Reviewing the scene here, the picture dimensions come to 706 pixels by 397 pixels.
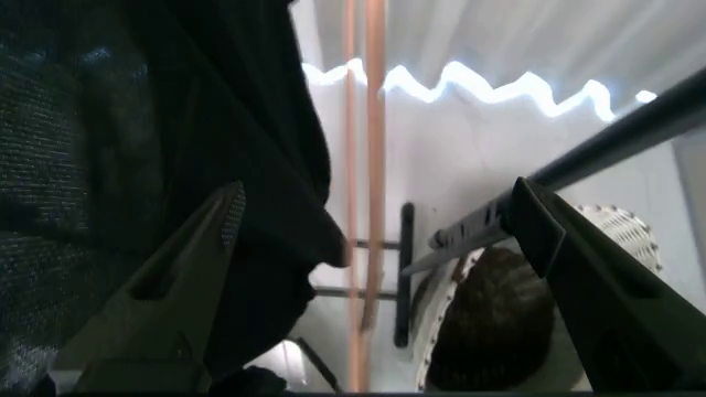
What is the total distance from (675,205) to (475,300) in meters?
0.71

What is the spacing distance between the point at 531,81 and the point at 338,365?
99.0cm

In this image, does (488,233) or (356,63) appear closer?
(488,233)

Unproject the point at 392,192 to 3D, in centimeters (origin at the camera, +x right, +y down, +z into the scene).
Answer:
(11.8, -2.0, 106.6)

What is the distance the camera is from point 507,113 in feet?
3.65

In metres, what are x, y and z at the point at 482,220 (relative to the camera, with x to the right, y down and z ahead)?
(0.131, 0.021, 0.359)

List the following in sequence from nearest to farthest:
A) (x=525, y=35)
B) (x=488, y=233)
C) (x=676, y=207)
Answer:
(x=488, y=233) < (x=525, y=35) < (x=676, y=207)

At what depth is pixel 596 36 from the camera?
2.823 ft

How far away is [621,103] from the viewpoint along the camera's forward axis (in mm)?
1094

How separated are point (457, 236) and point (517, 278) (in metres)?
0.61

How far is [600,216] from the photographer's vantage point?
638 mm

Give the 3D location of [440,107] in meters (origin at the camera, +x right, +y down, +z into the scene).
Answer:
(0.274, -0.285, 1.108)

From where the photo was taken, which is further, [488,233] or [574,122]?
[574,122]

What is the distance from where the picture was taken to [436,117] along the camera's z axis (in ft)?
3.62

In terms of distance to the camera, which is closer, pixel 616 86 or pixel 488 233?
pixel 488 233

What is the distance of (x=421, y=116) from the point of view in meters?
1.11

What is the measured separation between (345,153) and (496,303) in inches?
23.77

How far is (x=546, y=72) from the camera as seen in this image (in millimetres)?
1015

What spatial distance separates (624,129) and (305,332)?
3.057 feet

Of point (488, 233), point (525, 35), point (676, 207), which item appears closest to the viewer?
point (488, 233)

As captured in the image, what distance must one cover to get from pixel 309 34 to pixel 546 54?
638 mm

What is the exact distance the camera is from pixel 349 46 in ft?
3.27

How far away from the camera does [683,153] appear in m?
1.11
